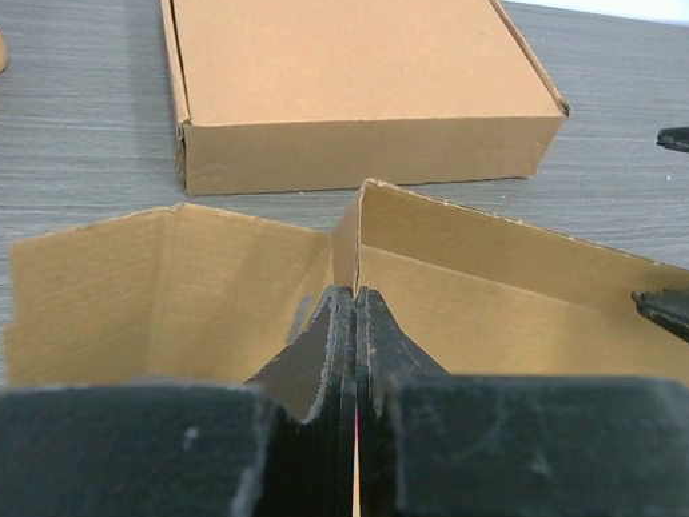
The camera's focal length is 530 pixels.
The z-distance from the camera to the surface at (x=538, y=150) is 0.380m.
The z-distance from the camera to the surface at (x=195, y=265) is 0.206m.
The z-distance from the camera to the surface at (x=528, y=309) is 0.199m.
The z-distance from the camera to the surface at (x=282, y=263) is 0.201m.
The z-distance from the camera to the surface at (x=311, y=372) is 0.089m.
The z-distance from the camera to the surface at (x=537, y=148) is 0.378m.
